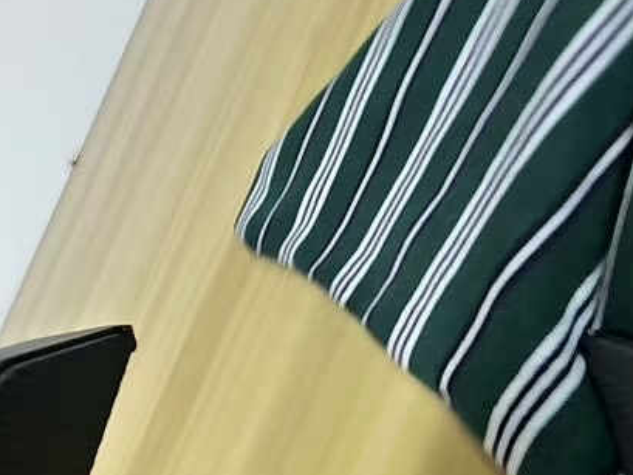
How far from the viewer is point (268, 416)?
16.7cm

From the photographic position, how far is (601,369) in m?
0.088

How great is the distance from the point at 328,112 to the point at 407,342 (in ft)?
0.408

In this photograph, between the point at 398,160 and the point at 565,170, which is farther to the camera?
the point at 398,160

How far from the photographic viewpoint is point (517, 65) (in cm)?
14.2

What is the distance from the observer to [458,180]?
14.2 cm

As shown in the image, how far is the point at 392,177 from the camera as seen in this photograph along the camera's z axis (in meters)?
0.168

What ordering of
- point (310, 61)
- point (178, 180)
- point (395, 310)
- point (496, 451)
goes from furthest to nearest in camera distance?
point (178, 180), point (310, 61), point (395, 310), point (496, 451)

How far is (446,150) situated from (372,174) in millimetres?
33

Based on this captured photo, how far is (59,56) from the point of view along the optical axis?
58.2 cm

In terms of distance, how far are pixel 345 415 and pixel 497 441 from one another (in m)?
0.051

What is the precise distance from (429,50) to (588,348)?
0.126 metres

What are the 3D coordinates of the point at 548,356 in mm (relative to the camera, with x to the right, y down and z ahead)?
(52, 26, 99)

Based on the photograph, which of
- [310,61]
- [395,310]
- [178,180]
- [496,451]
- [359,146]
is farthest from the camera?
[178,180]

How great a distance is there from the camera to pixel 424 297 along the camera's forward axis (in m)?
0.132

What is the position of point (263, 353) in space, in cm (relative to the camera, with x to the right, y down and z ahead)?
(-2.1, 4.7, 18.6)

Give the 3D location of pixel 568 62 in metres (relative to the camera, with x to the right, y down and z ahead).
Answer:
(0.066, -0.046, 0.127)

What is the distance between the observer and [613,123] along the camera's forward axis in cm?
11.2

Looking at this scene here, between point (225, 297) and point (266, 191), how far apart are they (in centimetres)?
5.6

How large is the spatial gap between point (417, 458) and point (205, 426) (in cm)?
11.3

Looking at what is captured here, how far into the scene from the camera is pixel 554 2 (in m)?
0.139

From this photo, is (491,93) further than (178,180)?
No
